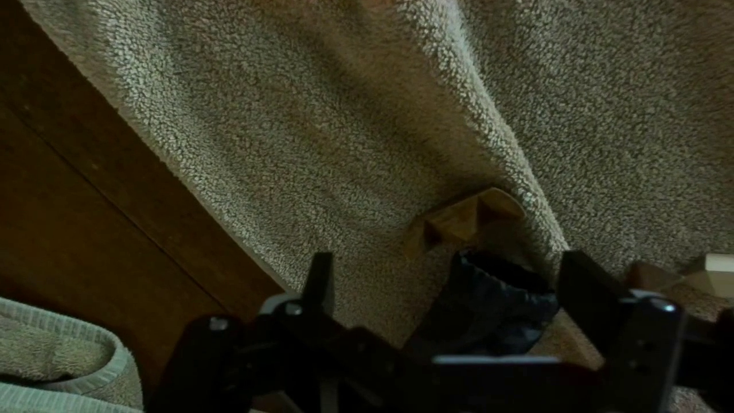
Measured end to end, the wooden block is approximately 7.4 cm.
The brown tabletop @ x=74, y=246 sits 29.1 cm from the camera.
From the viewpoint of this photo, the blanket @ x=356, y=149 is 25.6 cm away.
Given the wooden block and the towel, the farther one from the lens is the towel.
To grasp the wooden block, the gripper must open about 2.8 cm.
